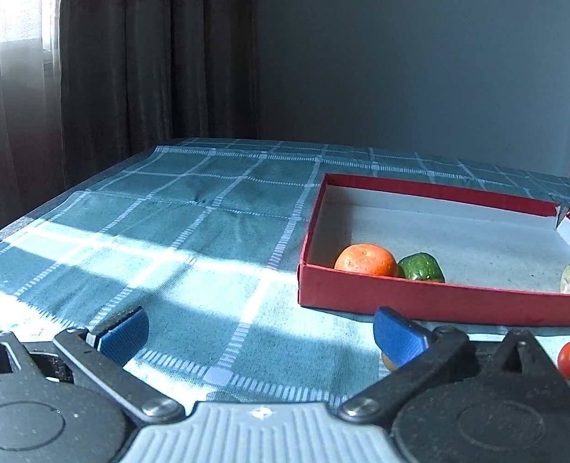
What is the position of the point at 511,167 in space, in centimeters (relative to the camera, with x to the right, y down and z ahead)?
(81.9, -22.4, 101.9)

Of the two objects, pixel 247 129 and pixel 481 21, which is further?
pixel 247 129

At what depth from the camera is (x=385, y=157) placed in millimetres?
598

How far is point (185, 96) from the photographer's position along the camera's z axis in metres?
0.955

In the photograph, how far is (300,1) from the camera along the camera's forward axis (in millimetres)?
1094

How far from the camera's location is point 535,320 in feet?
0.641

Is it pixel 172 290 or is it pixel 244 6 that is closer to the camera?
pixel 172 290

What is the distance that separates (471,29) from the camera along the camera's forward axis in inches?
35.19

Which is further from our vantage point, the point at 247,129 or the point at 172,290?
the point at 247,129

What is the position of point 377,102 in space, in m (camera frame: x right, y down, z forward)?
(0.341, -0.467, 1.157)

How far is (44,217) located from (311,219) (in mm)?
316

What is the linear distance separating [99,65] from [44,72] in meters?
0.159

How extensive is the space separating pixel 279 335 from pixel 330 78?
1.186m

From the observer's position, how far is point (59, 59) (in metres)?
0.565

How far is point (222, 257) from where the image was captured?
11.00 inches

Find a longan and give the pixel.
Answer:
[386, 359]

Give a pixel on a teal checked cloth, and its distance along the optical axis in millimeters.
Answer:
(201, 227), 325 millimeters

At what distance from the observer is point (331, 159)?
0.536 m

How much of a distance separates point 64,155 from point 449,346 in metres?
0.802
